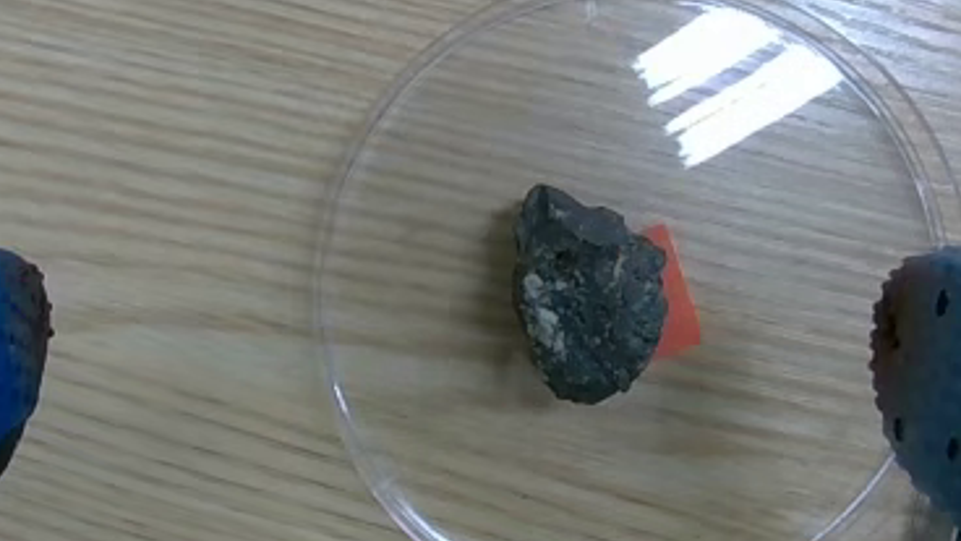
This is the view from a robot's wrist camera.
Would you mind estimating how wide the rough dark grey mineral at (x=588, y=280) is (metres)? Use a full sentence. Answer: From the image, the width of the rough dark grey mineral at (x=588, y=280) is estimated at 0.020 metres.
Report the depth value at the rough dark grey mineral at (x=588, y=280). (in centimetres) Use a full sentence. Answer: In camera coordinates, the rough dark grey mineral at (x=588, y=280) has a depth of 13.8 centimetres.
